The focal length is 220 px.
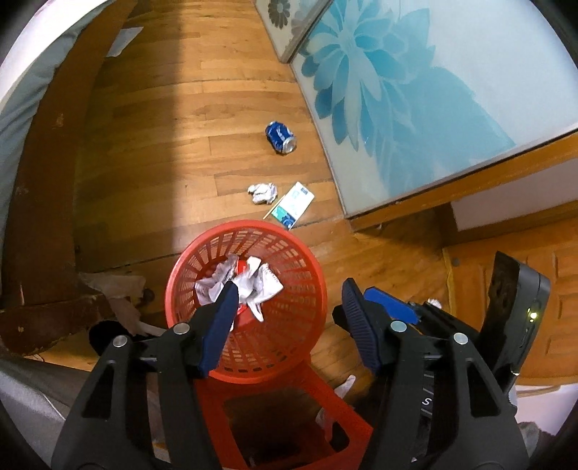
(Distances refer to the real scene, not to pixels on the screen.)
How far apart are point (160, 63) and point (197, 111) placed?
12.85 inches

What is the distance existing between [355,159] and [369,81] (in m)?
0.25

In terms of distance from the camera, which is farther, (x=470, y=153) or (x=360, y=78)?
(x=360, y=78)

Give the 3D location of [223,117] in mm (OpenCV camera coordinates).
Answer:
(-209, -372, 634)

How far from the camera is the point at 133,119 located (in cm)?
51.1

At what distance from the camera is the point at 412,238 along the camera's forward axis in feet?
2.91

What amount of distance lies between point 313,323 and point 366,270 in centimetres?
43.8

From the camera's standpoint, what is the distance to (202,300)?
48.7cm

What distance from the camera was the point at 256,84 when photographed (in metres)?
0.70

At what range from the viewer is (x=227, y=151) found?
62.4cm

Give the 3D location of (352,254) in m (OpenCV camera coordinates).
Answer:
(0.219, 0.075, 0.737)

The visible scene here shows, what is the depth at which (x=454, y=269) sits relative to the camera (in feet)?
3.07

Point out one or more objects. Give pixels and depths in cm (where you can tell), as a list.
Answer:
- red mesh basket (246, 231)
- red stool (289, 415): 55.8 cm
- crushed blue can (281, 138): 65.0 cm
- flat white-and-teal carton (293, 206): 67.6 cm
- paper ball (263, 193): 61.9 cm

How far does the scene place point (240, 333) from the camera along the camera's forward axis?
0.51 meters

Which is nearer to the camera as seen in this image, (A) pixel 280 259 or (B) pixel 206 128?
(A) pixel 280 259

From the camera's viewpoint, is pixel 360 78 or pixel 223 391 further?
pixel 360 78

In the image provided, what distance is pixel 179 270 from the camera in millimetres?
300

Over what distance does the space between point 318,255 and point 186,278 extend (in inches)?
15.89
